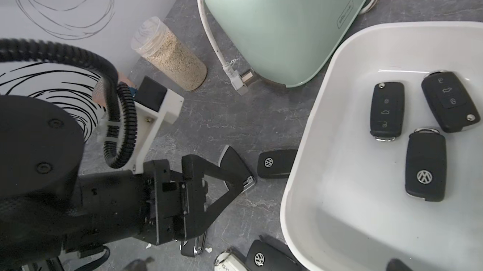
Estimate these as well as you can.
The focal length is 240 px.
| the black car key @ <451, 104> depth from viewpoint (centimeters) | 24.6 |
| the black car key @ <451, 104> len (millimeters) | 64 |
